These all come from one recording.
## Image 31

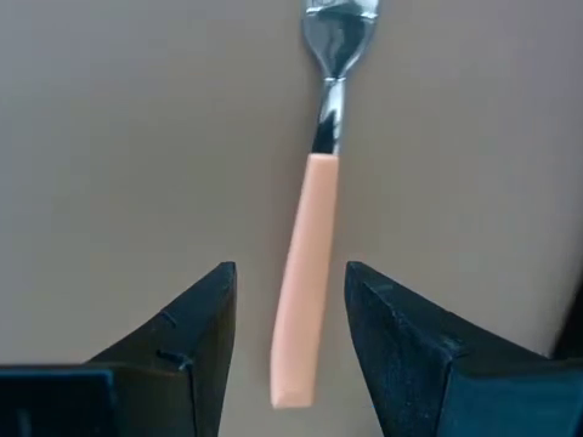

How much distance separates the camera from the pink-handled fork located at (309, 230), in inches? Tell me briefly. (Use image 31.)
Depth: 5 in.
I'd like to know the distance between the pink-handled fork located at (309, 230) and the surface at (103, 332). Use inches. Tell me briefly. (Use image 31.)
Somewhere around 4 in.
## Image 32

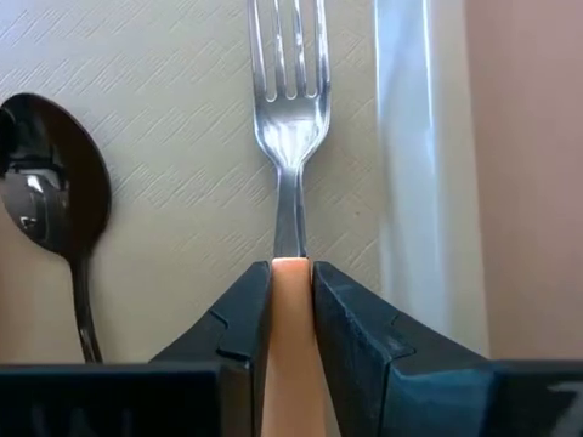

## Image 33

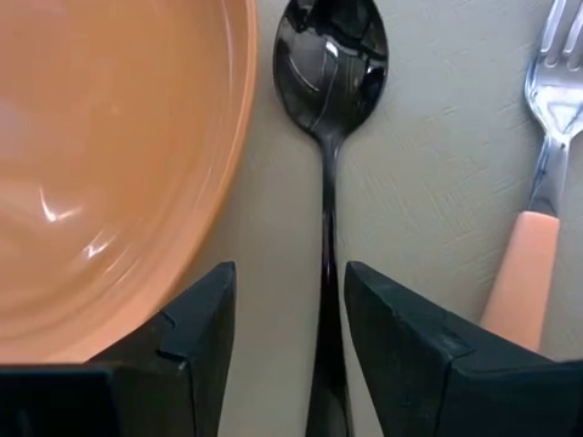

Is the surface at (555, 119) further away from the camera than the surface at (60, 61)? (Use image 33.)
nope
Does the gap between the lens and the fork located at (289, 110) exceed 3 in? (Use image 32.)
yep
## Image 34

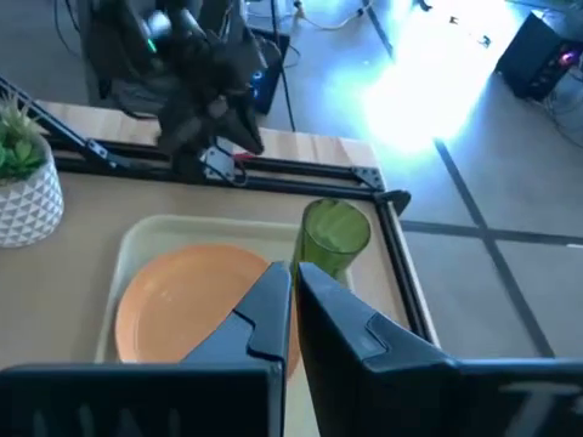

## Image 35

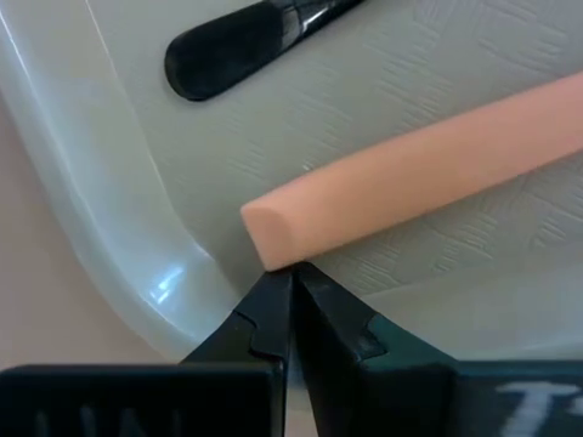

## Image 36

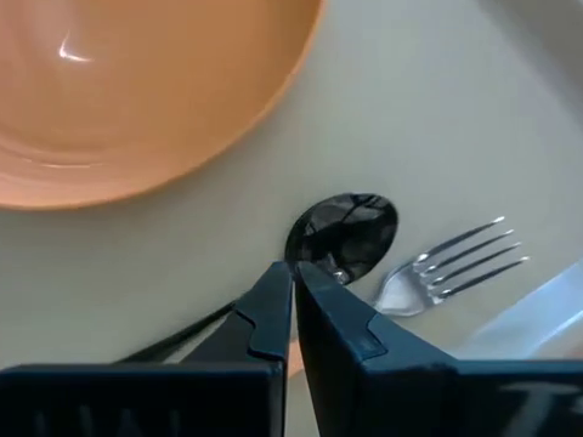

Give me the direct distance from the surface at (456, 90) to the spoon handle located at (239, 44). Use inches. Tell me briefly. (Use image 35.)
The distance is about 2 in.
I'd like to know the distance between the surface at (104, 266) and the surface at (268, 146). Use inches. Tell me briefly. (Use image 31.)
Close to 3 in.
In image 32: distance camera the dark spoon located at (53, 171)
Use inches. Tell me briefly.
5 in, roughly.
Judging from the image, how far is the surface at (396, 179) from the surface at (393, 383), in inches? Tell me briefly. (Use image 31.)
Looks like 3 in.
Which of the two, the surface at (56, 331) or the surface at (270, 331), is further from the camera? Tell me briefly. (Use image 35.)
The surface at (56, 331), I'd say.
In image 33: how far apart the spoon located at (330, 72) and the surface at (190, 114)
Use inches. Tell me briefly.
Estimated: 2 in.
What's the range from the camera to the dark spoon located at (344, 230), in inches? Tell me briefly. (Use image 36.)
Roughly 7 in from the viewpoint.
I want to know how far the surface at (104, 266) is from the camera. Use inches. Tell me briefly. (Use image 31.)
Its depth is about 6 in.
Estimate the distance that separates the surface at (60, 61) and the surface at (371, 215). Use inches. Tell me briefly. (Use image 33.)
Roughly 6 in.
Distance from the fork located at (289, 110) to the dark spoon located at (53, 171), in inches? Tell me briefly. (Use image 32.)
3 in or so.
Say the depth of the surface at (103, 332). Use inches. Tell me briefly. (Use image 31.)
I'd say 6 in.
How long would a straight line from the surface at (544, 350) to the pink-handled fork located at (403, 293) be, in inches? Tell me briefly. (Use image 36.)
My estimate is 3 in.
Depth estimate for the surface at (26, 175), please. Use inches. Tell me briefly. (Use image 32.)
About 5 in from the camera.
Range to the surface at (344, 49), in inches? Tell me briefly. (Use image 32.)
The depth is 5 in.
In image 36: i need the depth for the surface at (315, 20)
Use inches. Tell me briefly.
The camera is 8 in from the surface at (315, 20).
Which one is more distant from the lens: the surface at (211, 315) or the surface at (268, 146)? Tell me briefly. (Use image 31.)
That would be the surface at (268, 146).
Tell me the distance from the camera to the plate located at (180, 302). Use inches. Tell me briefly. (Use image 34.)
The depth is 22 in.
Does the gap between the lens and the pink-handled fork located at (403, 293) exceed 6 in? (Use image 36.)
yep
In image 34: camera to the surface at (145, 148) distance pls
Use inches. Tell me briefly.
It's 29 in away.
